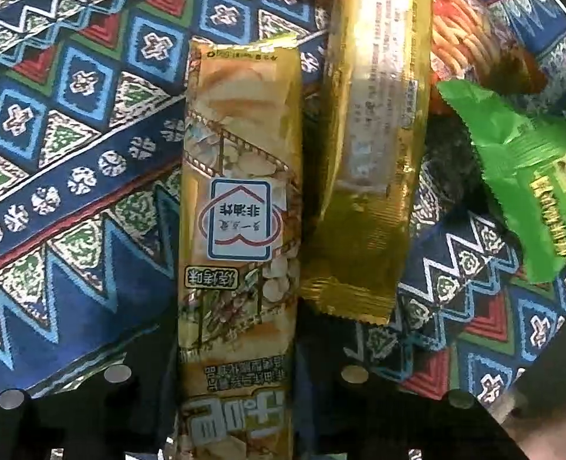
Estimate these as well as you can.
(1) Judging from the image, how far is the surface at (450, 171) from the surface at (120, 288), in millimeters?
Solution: 148 millimeters.
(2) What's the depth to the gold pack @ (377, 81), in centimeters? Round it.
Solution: 10 centimeters.
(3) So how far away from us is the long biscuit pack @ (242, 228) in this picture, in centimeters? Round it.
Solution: 10 centimeters.
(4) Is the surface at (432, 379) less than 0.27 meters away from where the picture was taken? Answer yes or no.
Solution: Yes.
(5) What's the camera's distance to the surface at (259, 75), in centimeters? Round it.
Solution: 11 centimeters.
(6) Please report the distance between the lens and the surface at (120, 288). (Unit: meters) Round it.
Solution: 0.12 meters.
